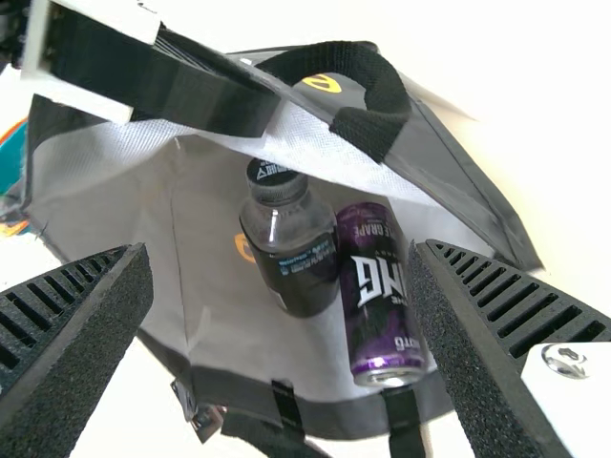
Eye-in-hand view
Compared to the surface at (272, 347), how much farther from the lens is the surface at (278, 30)? (in centimetres) A rough figure will do.
=> 24 cm.
The bottle at (291, 239) vs the surface at (133, 285): how much deeper into the scene is the first? (in centimetres) A rough figure will do.
=> 16 cm.
If I'm looking through this camera, how far away is the purple can at (377, 296)? (in centimetres) A rough figure will do.
=> 29 cm.
The surface at (152, 381): less than 73 cm from camera?
=> Yep.
